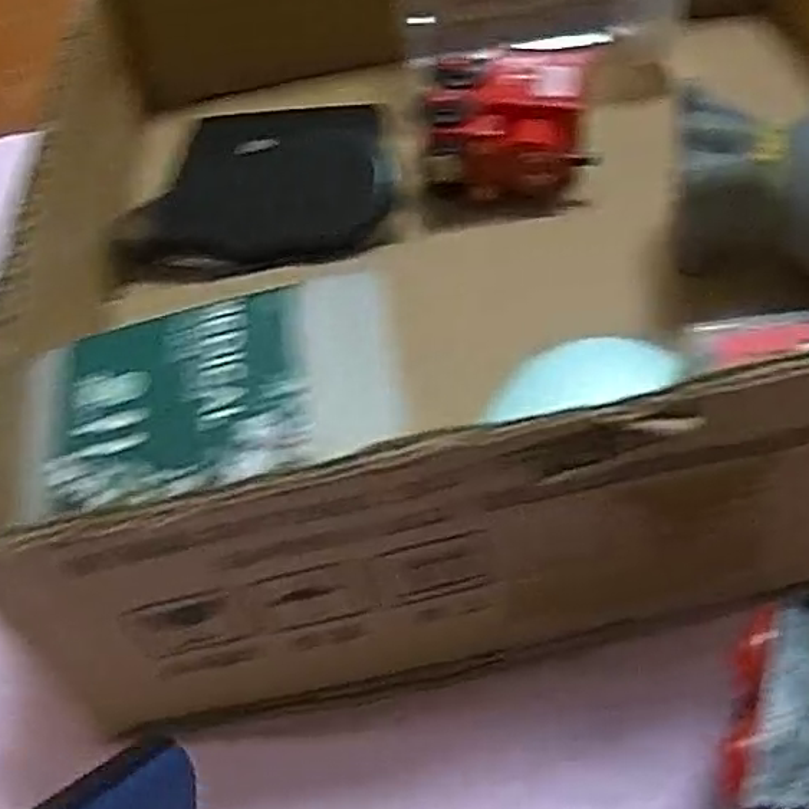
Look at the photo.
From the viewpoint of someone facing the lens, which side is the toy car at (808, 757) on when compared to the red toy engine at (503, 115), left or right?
left
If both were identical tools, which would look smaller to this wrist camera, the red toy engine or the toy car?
the red toy engine
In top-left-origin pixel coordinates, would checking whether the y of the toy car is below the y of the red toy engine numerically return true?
no
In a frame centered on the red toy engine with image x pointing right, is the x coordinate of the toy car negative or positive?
positive
